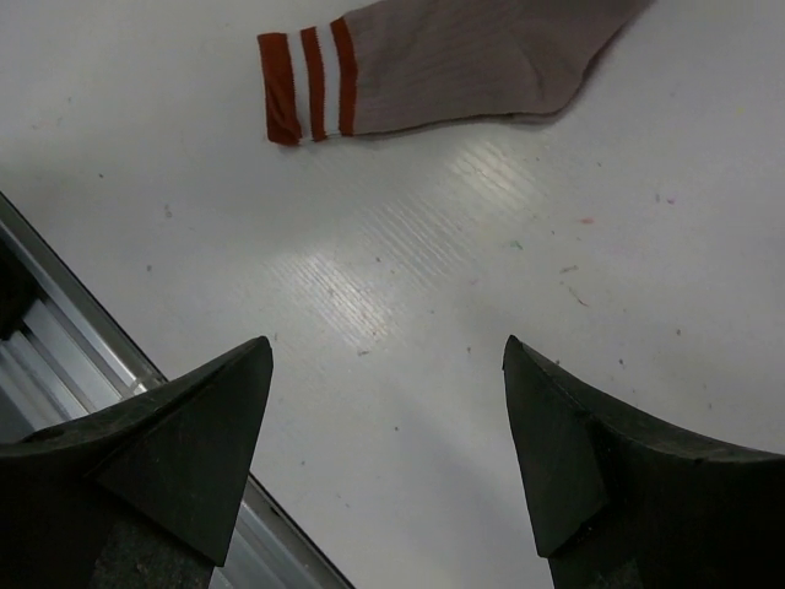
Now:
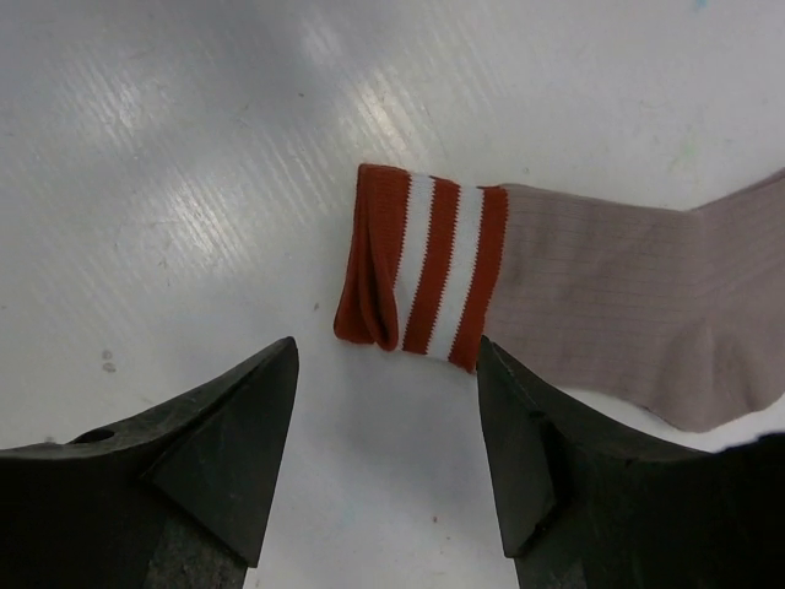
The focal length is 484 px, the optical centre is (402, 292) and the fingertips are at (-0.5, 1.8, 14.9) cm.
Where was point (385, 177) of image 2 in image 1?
[269, 40]
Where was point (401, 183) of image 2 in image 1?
[278, 39]
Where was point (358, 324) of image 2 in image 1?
[280, 132]
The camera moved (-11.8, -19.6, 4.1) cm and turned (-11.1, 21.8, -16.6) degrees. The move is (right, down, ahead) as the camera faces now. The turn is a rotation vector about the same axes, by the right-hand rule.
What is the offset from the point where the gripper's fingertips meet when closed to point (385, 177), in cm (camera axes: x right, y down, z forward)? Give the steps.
In image 1: (269, 40)
Lens distortion: small
Without the rotation = (269, 40) rotated by (11.1, -21.8, 16.6) degrees = (127, -232)
Shift in y = -232 - 177 = -409 px
Pixels from centre = -232 - 292 = -524 px
Depth = (focal length * move down - pixels from centre * move ahead) / shift = (484 * (-19.6) - (-524) * 4.1) / (-409) = (-9486.4 - (-2148.4)) / (-409) = -7338 / (-409) = 17.9 cm
Right of the camera = (x - centre x) * depth / focal length = (385 - 402) * 17.9 / 484 = -0.6 cm
Down from the camera = (y - centre y) * depth / focal length = (177 - 292) * 17.9 / 484 = -4.3 cm
From the fingertips = (right, down, depth) - fingertips = (-0.6, -4.3, 17.9) - (-0.5, 1.8, 14.9) = (-0.1, -6.1, 3.0) cm
Between the fingers? no
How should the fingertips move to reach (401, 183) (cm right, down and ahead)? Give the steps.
In image 1: (278, 39)
Lens distortion: small
Without the rotation = (278, 39) rotated by (11.1, -21.8, 16.6) degrees = (141, -225)
Shift in y = -225 - 183 = -408 px
Pixels from centre = -225 - 292 = -517 px
Depth = (focal length * move down - pixels from centre * move ahead) / shift = (484 * (-19.6) - (-517) * 4.1) / (-408) = (-9486.4 - (-2119.7)) / (-408) = -7366.7 / (-408) = 18.1 cm
Right of the camera = (x - centre x) * depth / focal length = (401 - 402) * 18.1 / 484 = 0.0 cm
Down from the camera = (y - centre y) * depth / focal length = (183 - 292) * 18.1 / 484 = -4.1 cm
From the fingertips = (right, down, depth) - fingertips = (0.0, -4.1, 18.1) - (-0.5, 1.8, 14.9) = (0.5, -5.9, 3.2) cm
Between the fingers? no
